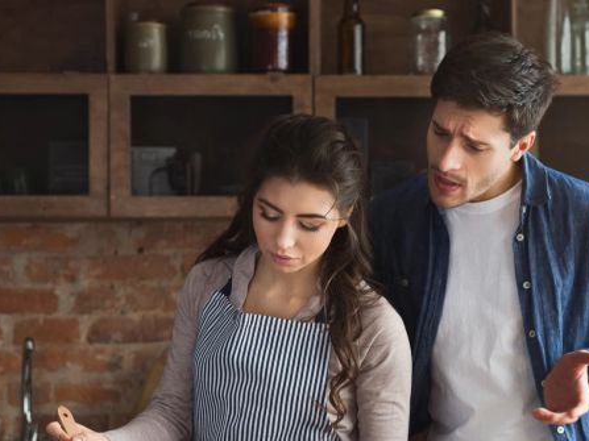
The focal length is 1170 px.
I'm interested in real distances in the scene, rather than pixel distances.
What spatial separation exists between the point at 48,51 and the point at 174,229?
1.91ft

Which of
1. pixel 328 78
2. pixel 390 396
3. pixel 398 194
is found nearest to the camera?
pixel 390 396

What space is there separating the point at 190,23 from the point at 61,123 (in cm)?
41

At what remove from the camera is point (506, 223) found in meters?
1.97

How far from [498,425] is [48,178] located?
148 cm

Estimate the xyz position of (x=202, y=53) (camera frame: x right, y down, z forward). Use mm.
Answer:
(-230, -417, 2921)

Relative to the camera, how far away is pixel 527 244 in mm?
1938

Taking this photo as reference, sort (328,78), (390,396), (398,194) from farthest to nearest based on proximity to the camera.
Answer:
(328,78)
(398,194)
(390,396)

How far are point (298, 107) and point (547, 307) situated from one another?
1.13m

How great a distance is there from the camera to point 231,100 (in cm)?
294

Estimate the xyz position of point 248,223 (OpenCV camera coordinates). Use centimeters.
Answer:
(-7, 0, 187)

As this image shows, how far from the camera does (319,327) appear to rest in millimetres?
1779

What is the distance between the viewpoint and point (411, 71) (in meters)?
2.98

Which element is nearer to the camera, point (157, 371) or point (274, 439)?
point (274, 439)

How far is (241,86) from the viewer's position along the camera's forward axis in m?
2.89

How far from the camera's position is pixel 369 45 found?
3.17m

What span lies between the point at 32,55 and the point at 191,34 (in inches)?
19.1

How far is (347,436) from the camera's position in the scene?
1.74 metres

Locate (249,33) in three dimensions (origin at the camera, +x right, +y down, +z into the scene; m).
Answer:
(-0.12, -0.48, 3.01)

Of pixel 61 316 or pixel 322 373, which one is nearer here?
pixel 322 373

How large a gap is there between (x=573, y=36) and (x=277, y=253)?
5.22 ft

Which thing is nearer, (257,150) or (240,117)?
(257,150)

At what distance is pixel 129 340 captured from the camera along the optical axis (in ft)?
10.5
